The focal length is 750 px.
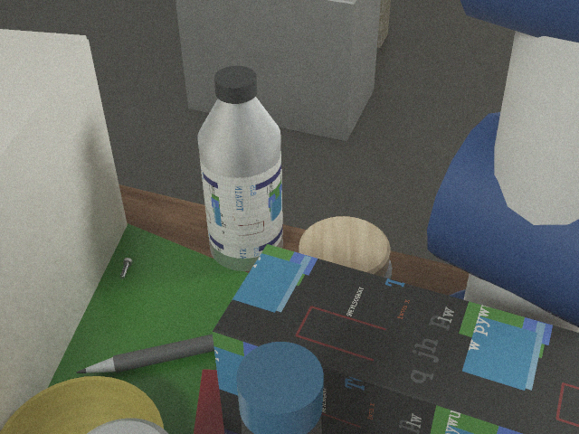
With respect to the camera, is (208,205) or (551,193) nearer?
(551,193)

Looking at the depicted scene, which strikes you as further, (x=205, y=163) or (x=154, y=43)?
(x=154, y=43)

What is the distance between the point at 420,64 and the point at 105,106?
111.9 centimetres

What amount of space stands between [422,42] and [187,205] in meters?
2.302

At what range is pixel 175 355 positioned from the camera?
1.774ft

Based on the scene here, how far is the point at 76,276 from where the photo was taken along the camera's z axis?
56.0cm

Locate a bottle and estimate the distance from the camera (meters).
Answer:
[241, 172], 0.545 meters

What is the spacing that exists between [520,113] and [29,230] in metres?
0.309

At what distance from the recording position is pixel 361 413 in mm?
358

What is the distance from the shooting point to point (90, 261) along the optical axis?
0.585 meters

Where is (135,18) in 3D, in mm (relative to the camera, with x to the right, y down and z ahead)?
(-615, -792, 2975)

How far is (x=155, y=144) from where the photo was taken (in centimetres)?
234.3

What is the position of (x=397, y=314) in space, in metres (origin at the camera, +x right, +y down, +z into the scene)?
(0.054, 0.048, 0.370)

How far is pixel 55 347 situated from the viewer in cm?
53.7

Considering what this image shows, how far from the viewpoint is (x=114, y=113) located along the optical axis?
2474 mm

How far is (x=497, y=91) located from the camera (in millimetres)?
2550

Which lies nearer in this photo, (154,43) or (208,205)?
(208,205)

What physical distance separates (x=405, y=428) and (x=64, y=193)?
0.298 metres
